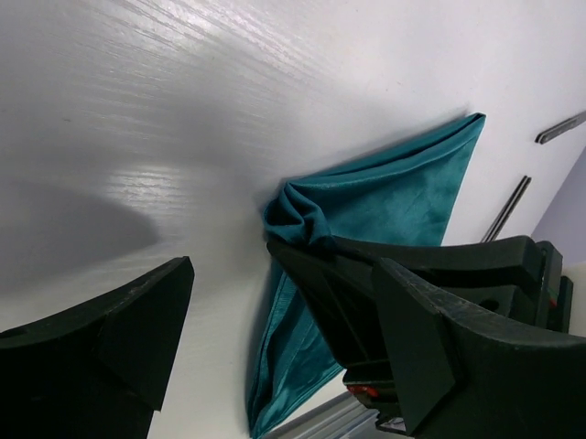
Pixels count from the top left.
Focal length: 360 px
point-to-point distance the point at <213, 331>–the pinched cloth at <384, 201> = 146 mm
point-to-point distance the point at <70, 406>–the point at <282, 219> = 132 mm
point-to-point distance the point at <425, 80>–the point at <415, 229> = 135 mm
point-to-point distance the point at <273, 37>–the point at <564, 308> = 155 mm
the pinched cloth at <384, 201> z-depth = 259 mm
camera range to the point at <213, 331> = 210 mm
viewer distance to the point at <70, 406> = 71 mm
